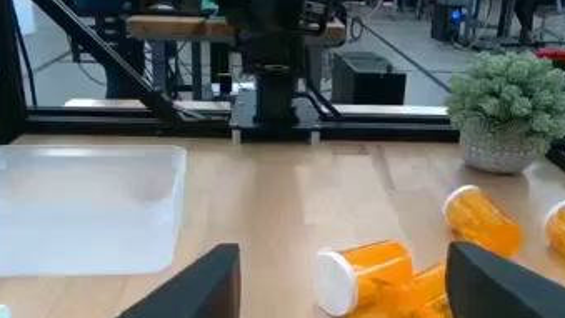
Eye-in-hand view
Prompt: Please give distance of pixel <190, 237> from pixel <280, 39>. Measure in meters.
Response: About 0.312 meters, straight-line.

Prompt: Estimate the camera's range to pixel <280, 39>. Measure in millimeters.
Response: It's 693 millimeters away.

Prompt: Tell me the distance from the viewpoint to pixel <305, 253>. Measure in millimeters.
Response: Close to 469 millimeters.

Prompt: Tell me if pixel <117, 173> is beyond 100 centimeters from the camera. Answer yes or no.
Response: No.

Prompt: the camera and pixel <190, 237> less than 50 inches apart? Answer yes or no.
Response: Yes.

